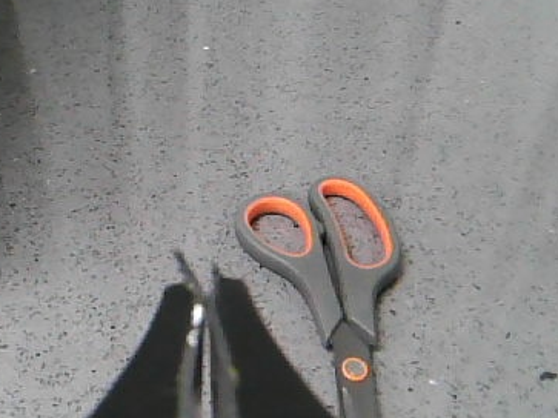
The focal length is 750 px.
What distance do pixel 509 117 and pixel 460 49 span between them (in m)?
0.082

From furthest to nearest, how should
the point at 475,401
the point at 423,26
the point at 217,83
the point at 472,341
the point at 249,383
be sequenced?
the point at 423,26
the point at 217,83
the point at 472,341
the point at 475,401
the point at 249,383

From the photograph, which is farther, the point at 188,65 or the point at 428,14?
the point at 428,14

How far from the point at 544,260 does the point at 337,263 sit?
106mm

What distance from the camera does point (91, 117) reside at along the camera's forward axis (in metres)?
0.440

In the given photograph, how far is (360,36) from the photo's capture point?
1.770 ft

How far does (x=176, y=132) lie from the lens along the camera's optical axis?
1.435 ft

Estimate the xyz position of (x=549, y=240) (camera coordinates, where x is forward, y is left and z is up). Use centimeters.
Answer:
(39.9, -13.5, -1.5)

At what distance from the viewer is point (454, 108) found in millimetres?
480

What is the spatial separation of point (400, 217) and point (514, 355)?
90 mm

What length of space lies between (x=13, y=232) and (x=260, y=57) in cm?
21.8

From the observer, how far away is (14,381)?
1.008 feet

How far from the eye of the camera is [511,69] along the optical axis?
1.702 feet

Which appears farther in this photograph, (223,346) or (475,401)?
(475,401)

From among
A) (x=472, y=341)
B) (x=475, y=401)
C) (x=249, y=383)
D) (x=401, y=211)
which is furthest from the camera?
(x=401, y=211)

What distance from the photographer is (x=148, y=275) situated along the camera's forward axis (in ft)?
1.164

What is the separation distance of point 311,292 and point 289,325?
0.017 m

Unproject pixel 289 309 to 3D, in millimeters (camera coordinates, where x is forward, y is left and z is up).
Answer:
(350, -4, -45)

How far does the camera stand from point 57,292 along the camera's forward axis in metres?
0.342

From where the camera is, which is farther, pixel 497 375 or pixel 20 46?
pixel 20 46

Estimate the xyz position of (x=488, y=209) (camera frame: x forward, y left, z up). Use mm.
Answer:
(412, -109, 0)

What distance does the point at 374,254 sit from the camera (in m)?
0.380

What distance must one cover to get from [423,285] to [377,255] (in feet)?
0.084
